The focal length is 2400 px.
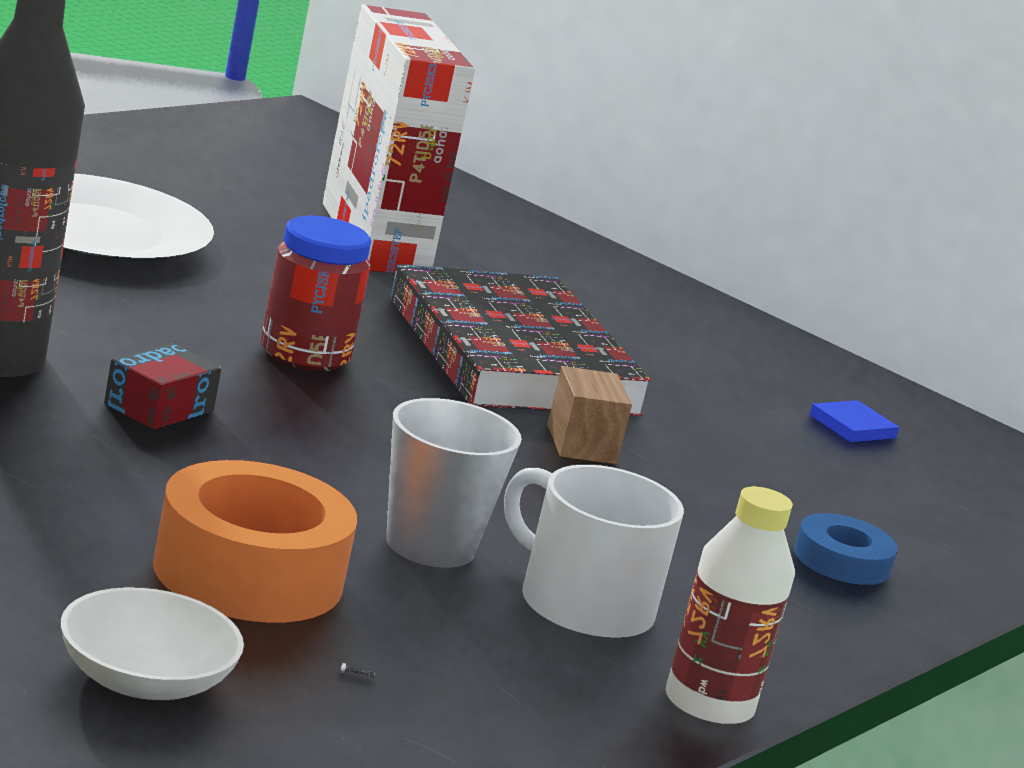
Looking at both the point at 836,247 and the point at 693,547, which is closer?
the point at 693,547

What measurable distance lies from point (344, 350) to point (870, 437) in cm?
42.0

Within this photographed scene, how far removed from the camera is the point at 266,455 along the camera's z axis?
1599mm

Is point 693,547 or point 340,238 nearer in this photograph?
point 693,547

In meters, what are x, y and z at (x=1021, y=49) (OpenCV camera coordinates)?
(0.403, -0.265, 1.904)

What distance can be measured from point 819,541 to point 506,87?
76.6 cm

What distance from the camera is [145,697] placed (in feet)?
4.140

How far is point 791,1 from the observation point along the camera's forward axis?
2032 mm

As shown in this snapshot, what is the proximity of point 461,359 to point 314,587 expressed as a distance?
41.4 cm

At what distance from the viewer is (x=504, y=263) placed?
2.068 meters

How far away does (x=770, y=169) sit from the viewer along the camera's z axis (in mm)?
2072

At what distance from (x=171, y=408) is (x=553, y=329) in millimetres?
366

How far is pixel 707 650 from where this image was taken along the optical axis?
4.523 feet

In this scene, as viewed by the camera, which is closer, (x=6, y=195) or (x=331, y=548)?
(x=331, y=548)

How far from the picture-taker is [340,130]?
2.074 m

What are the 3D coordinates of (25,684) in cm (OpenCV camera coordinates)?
(-25.7, 15.8, 126.8)

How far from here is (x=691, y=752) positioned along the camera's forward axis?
1.353 m

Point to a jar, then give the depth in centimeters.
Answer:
(316, 293), 172.2 centimeters

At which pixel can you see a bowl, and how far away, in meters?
(150,642), 1.326 meters
